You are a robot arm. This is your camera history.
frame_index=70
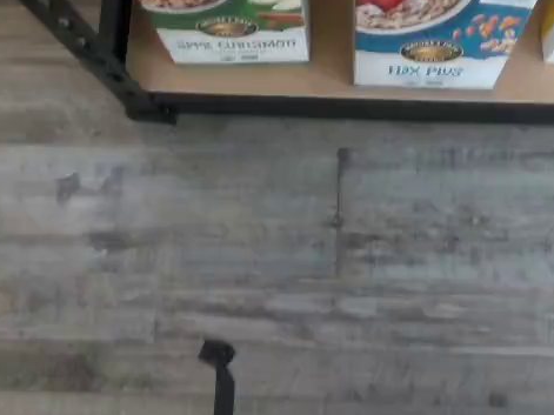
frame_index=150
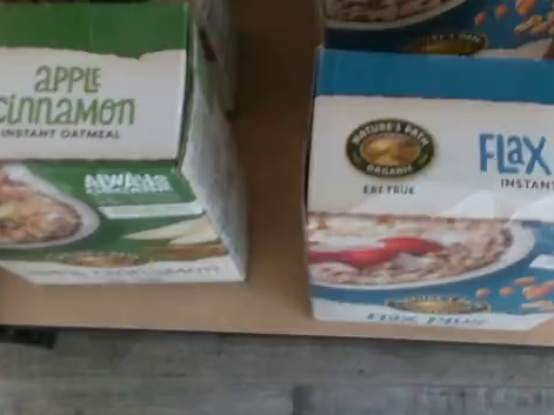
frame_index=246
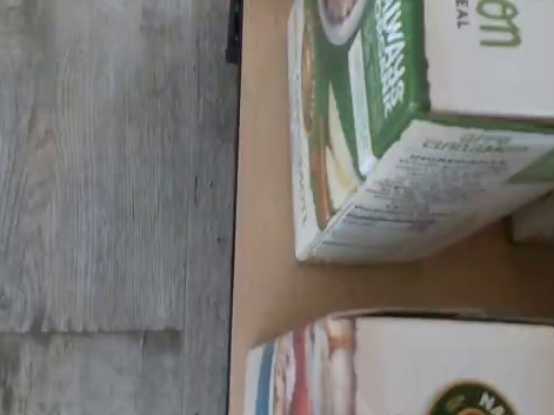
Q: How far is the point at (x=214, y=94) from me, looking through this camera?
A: 452 mm
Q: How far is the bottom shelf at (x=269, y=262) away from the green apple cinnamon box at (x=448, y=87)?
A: 205 mm
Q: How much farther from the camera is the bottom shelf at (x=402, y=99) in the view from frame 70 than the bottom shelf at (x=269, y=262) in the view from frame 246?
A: 301 mm
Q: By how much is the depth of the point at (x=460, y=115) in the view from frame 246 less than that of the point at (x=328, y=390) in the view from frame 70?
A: 531 mm
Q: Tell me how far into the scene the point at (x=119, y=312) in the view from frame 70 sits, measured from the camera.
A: 721 mm
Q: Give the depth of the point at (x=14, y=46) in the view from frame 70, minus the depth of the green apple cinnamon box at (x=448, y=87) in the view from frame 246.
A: 630 mm
